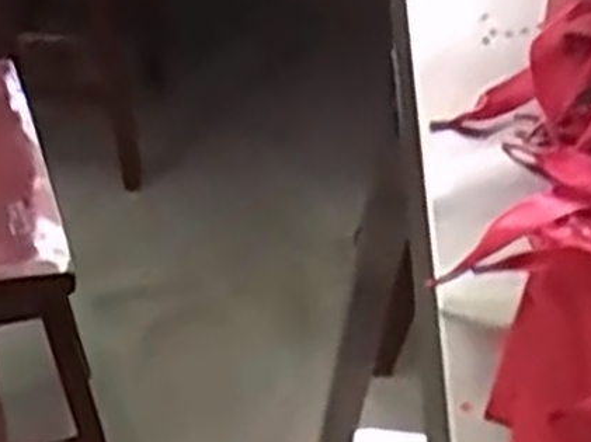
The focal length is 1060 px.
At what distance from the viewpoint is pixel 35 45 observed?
1894mm

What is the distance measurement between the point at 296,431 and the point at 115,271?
0.40 m

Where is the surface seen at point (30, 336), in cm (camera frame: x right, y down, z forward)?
(-39.7, 17.3, 156.2)

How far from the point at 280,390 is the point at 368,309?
0.59 metres

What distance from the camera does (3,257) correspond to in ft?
3.17

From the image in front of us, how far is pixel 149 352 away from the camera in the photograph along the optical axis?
1715mm

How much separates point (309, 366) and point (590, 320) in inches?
52.41

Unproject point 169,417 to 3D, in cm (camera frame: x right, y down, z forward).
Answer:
(-19.2, 29.7, 159.2)

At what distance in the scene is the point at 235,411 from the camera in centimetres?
167.3

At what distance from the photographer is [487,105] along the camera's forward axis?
66.6 centimetres

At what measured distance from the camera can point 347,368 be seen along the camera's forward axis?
1227mm

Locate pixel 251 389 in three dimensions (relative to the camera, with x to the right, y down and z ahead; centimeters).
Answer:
(-7.2, 27.6, 173.3)

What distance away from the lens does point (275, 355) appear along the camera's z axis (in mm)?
1796

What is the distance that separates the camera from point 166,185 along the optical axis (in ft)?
6.97

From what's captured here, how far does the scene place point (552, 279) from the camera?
0.48 m
